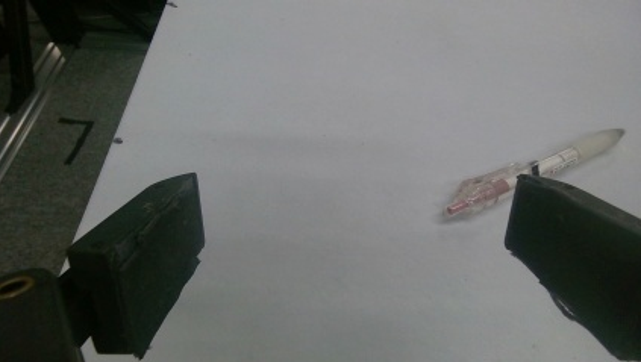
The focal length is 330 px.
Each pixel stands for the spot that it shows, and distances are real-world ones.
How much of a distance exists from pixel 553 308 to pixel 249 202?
0.474ft

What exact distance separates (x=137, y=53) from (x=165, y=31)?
1171mm

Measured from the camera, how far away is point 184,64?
202mm

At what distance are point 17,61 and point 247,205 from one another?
1.20 m

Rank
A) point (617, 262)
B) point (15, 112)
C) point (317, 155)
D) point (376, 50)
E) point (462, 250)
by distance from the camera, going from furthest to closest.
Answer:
point (15, 112) > point (376, 50) > point (317, 155) > point (462, 250) > point (617, 262)

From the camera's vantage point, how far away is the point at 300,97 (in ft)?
0.65

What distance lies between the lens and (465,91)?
21.9 centimetres

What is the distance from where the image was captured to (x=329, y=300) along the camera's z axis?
134mm

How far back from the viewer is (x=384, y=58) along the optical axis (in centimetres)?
22.7

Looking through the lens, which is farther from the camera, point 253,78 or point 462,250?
point 253,78

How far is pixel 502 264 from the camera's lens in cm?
15.2

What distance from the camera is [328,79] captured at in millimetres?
208

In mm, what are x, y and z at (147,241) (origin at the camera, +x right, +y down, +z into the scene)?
(-34, 12, 65)

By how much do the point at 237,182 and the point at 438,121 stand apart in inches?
4.91

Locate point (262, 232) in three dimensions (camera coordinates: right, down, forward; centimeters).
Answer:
(-2.6, 2.3, 14.7)

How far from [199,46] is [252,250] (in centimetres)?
14.5

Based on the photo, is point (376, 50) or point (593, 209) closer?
point (593, 209)

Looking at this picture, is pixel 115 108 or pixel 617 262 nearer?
pixel 617 262

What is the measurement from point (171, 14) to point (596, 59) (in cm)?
32.7

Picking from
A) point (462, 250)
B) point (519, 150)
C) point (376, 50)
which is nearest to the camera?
point (462, 250)

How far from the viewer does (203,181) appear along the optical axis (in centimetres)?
15.8

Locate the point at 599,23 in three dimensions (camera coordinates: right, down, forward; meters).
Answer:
(0.253, -0.143, 0.298)

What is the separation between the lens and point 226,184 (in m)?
0.16
